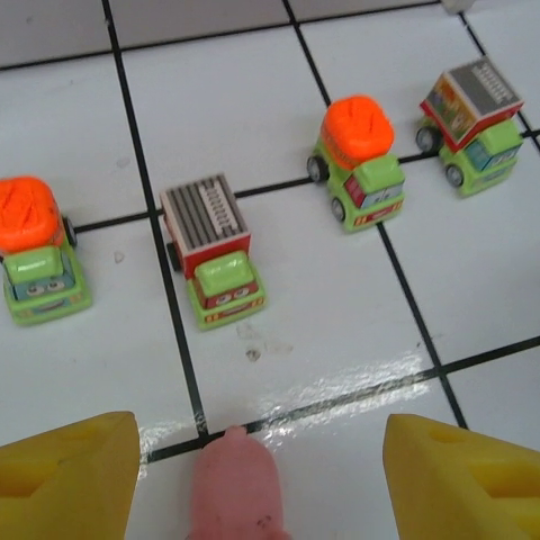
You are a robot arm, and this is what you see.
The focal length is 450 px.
Would 'it's to the left of the pink pig at (235, 489)' be a correct hint for locating the orange-topped vehicle at (350, 158) in this photo?
no

After the pink pig at (235, 489) and the orange-topped vehicle at (350, 158) trade places, the pink pig at (235, 489) ends up on which side of where it started in the image, right or left?
right

